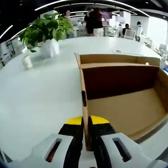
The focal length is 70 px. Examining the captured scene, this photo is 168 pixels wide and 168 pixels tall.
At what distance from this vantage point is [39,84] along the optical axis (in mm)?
273

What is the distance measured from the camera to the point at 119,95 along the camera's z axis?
0.195 meters

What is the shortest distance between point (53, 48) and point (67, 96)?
1.202 ft

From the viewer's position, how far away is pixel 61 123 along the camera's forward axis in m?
0.165

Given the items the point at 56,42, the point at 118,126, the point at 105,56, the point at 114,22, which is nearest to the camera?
the point at 118,126

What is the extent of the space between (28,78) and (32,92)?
4.78 inches

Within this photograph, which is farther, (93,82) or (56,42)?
(56,42)

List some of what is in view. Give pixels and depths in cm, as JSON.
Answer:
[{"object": "white table", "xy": [32, 94], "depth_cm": 23.8}, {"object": "small cup", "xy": [27, 61], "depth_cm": 35.5}, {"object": "potted plant", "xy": [48, 33], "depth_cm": 31.2}]

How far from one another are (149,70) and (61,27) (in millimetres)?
515

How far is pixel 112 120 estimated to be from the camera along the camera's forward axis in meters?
0.151

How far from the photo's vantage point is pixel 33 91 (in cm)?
24.8

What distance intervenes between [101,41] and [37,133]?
0.800 meters

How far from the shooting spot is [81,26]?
7.563 feet

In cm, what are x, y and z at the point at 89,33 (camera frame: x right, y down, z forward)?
(16.9, -187.3, 230.3)

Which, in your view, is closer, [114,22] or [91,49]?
[91,49]

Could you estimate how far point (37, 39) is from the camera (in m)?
0.307

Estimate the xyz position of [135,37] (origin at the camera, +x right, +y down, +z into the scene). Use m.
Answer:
(2.273, -2.107, 2.222)

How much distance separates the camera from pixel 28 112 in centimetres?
18.4
